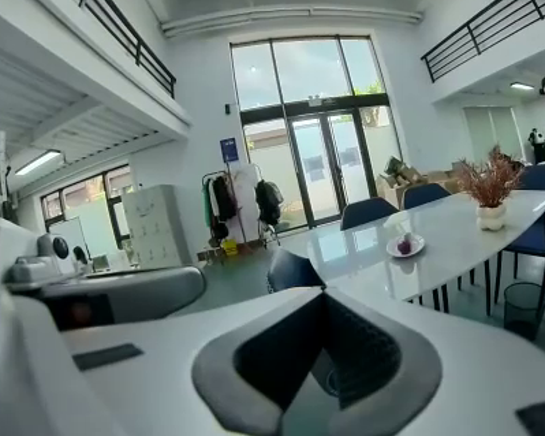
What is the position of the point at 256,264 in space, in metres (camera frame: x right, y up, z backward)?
(-0.271, -0.739, -3.366)

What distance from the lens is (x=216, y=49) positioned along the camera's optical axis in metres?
3.851

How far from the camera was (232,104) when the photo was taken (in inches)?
157.83

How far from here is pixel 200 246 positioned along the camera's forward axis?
14.347 feet

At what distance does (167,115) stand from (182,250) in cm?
248.0

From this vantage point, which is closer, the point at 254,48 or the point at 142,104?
the point at 142,104

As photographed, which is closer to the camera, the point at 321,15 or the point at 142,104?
the point at 142,104

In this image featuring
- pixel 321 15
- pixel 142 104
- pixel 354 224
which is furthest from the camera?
pixel 321 15

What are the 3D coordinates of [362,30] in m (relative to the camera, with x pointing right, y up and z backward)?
(2.038, 4.807, -3.658)

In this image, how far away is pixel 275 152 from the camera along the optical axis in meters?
4.386

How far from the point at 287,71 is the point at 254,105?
1153mm

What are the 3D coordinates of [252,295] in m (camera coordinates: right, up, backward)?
(-0.259, -0.909, -2.440)

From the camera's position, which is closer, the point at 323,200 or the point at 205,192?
the point at 205,192

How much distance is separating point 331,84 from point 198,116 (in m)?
3.086

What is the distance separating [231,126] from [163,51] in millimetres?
2308

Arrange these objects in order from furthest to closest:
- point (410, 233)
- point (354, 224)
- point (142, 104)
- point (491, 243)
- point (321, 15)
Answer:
point (321, 15) → point (142, 104) → point (354, 224) → point (410, 233) → point (491, 243)

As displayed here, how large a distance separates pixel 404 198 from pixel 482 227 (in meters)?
0.756

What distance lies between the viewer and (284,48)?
4.033 m

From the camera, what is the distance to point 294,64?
407.8 centimetres

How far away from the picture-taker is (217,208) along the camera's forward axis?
11.886ft

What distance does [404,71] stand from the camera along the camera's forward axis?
366.2 cm

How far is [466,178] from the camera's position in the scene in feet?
1.612

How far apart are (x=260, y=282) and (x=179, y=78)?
4426 millimetres
